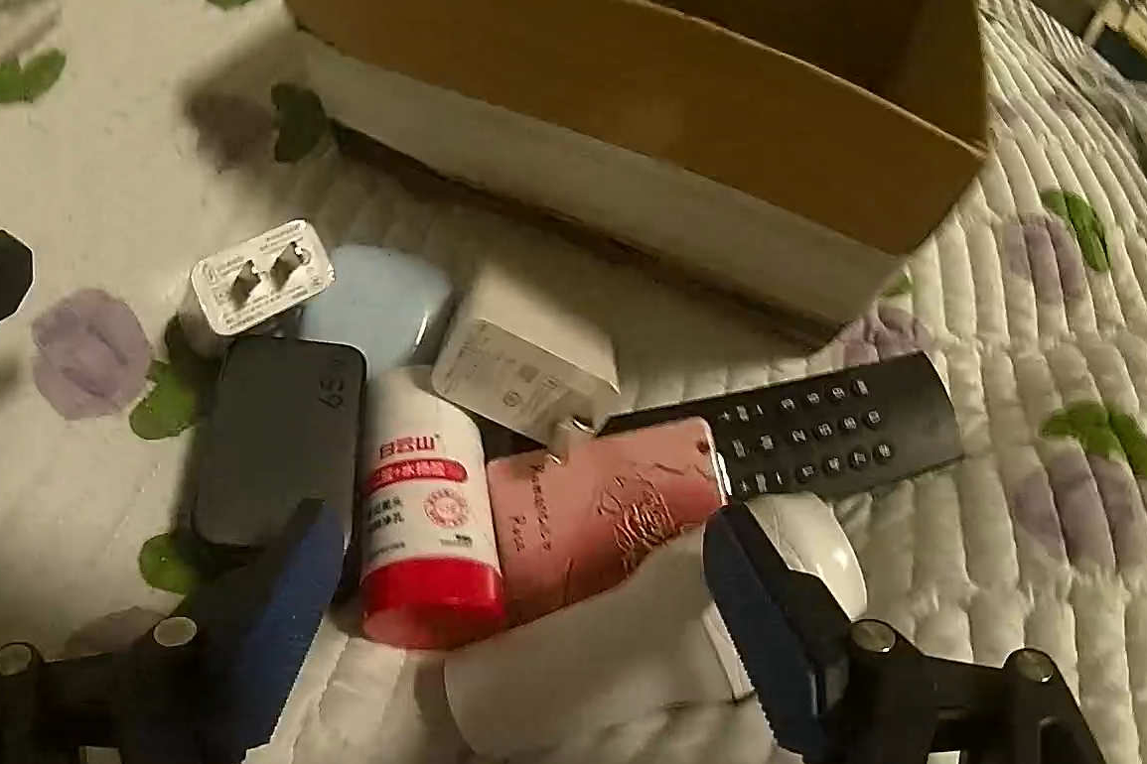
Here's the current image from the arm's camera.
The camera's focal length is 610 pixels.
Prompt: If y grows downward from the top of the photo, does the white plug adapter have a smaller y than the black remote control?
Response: yes

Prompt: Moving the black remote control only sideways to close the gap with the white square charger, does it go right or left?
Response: left

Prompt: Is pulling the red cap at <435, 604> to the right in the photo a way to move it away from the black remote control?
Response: no

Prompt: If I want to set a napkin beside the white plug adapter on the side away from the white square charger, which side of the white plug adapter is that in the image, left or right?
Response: left

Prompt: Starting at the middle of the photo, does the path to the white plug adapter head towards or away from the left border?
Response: towards

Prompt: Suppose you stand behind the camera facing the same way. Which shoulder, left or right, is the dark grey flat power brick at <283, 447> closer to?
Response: left

